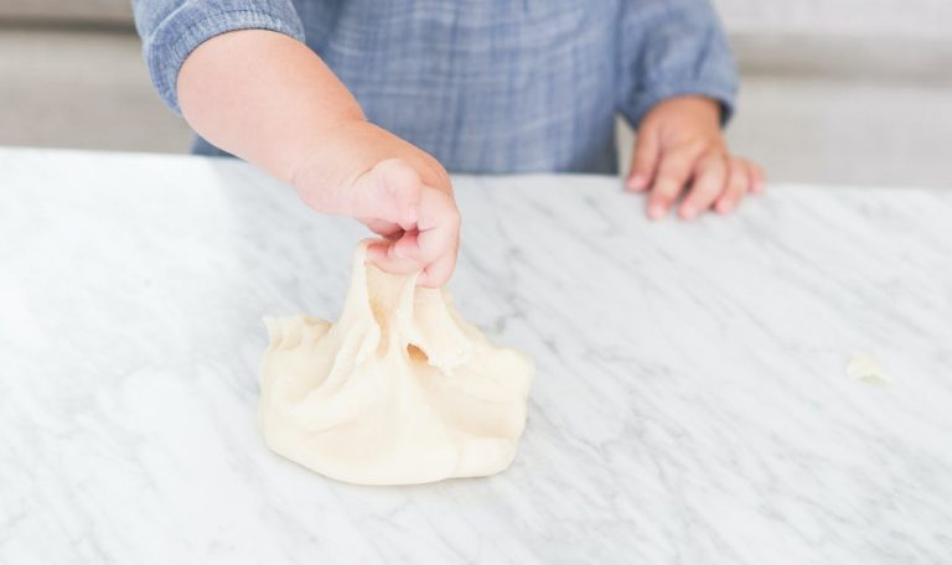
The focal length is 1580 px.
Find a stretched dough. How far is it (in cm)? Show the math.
Position in the image: (392, 388)
Edges: (260, 371), (523, 405)
Size in the image = √((523 - 260)² + (405 - 371)²) = 265 px
Real size ≈ 12.5 cm
Distance = focal length · real size / size in the image = 1580 · 12.5 / 265 = 74.5 cm
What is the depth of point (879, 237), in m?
0.911
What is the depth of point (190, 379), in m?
0.770
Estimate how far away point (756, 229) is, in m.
0.918
